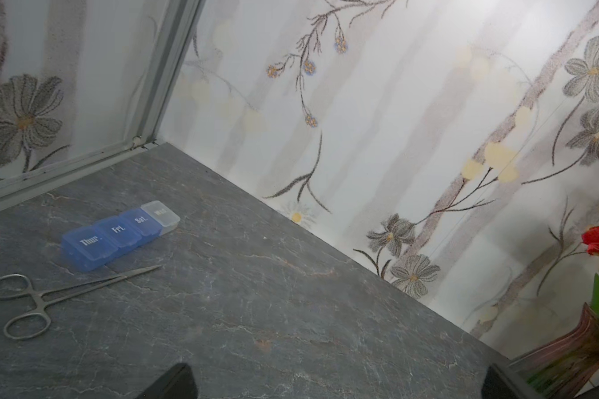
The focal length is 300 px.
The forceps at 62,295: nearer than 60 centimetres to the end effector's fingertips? Yep
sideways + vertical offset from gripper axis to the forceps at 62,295 Left by 23.2 centimetres / down by 8.8 centimetres
